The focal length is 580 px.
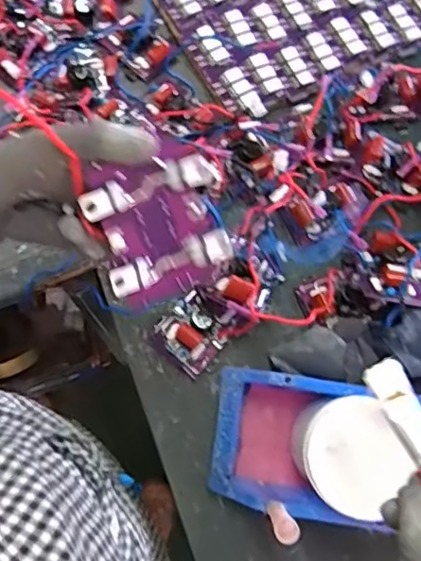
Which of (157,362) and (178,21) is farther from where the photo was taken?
(178,21)

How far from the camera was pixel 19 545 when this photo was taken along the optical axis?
0.940ft

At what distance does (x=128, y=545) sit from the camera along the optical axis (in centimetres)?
46.4

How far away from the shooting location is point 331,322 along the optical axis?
25.13 inches

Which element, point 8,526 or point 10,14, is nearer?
point 8,526

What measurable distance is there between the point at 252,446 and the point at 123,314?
0.189 metres

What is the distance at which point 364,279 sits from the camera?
0.636m

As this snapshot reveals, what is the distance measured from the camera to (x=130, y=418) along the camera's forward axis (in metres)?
1.138

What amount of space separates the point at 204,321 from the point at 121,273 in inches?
10.52

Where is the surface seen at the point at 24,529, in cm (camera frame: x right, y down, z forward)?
(-9.3, 12.3, 29.6)

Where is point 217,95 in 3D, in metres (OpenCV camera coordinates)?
(0.008, -0.234, 0.722)

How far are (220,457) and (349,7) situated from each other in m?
0.592

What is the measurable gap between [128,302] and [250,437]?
0.617ft

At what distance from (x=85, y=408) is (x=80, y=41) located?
2.212ft

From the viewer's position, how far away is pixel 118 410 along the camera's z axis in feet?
3.706

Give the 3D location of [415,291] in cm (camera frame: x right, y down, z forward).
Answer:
(20.7, 0.9, 62.1)

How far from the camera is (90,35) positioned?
0.743 meters

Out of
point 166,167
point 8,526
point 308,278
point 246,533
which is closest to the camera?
point 8,526

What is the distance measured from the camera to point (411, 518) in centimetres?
33.7

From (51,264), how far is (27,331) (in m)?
0.519

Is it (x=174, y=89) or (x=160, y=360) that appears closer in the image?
(x=160, y=360)

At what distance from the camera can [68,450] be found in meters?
0.477

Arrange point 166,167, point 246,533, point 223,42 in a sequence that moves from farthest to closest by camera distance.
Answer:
point 223,42
point 246,533
point 166,167
